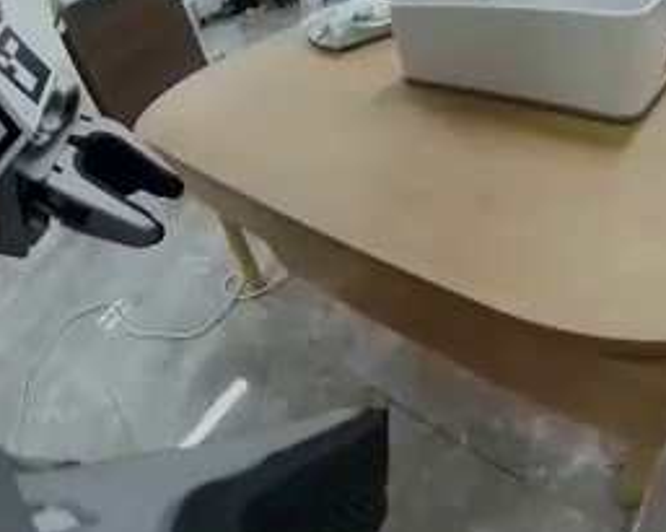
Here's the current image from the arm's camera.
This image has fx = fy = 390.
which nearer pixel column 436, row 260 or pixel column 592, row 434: pixel column 436, row 260
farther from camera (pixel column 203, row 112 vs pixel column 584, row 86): pixel column 203, row 112
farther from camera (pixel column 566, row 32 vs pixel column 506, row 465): pixel column 506, row 465
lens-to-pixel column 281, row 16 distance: 160.2 in
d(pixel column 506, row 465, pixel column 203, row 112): 25.8 in
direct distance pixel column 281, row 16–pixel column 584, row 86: 184.0 in
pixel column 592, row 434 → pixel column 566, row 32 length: 21.3 in
